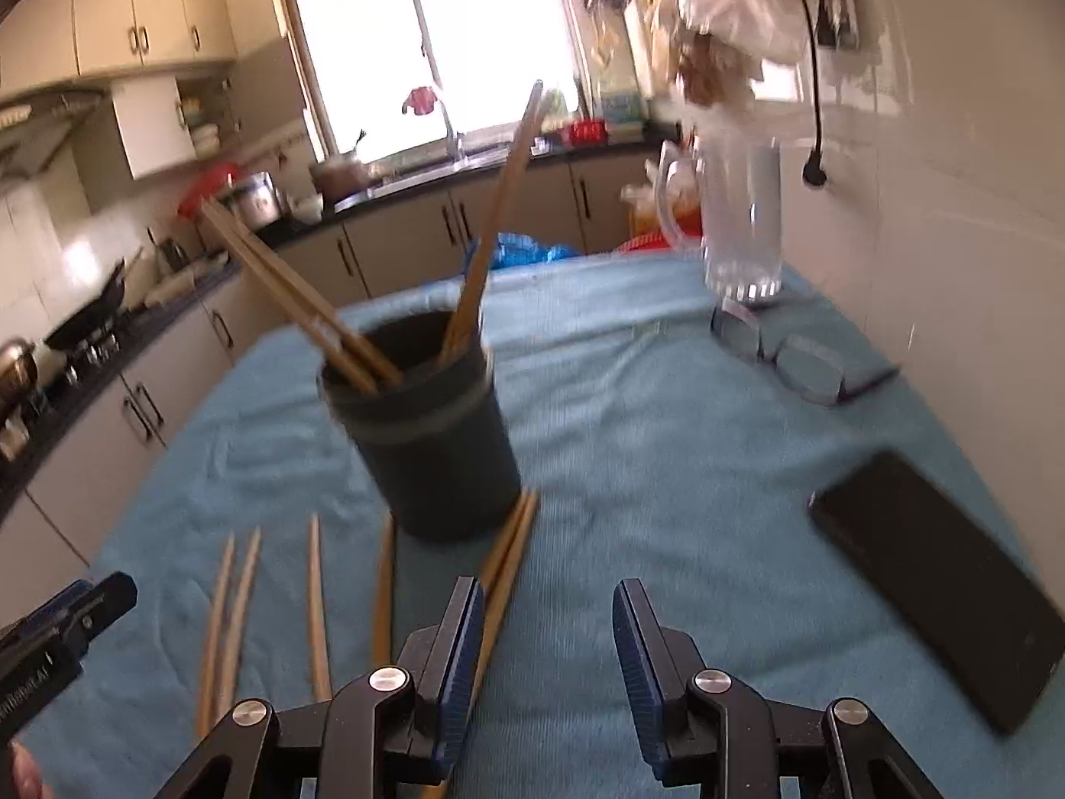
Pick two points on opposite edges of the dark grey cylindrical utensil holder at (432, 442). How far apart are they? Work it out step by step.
Actual size: about 12.2 cm
Edges: (377, 327), (496, 527)
Apparent size = sqrt((496 - 377)^2 + (527 - 327)^2) = 233 px
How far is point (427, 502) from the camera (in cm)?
21.8
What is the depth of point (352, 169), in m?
1.431
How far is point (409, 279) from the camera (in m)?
1.398
